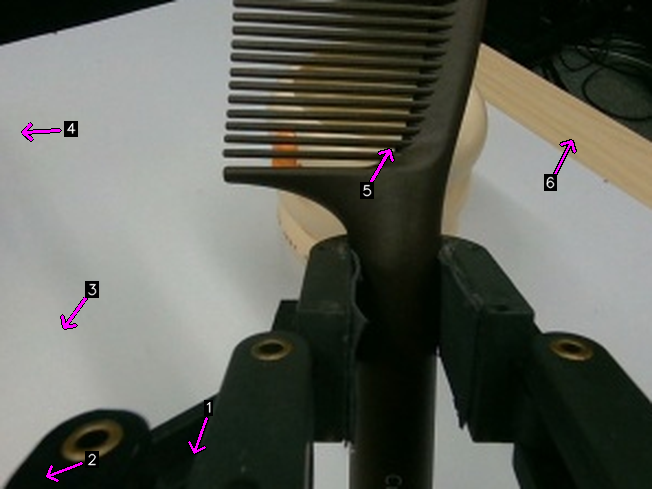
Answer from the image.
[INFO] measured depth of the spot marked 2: 5.4cm
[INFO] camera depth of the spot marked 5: 9.6cm
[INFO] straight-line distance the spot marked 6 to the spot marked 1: 39.0cm
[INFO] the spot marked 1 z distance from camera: 6.7cm
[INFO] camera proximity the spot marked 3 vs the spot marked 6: the spot marked 3
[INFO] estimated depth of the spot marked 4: 35.3cm
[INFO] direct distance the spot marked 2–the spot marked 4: 36.8cm
